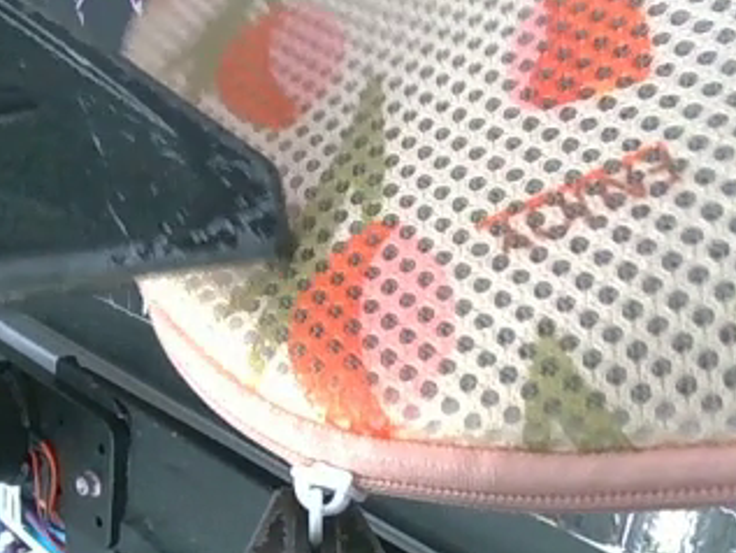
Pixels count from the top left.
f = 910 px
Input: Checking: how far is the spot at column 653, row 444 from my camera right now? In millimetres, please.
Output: 100 mm
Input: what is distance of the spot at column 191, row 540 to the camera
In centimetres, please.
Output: 40 cm
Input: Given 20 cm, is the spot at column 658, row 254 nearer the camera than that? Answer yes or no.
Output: yes
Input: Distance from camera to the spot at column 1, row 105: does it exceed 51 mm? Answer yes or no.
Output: yes
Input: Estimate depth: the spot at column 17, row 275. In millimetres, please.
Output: 113 mm
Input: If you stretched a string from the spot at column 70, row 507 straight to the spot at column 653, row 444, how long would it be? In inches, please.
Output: 17 in
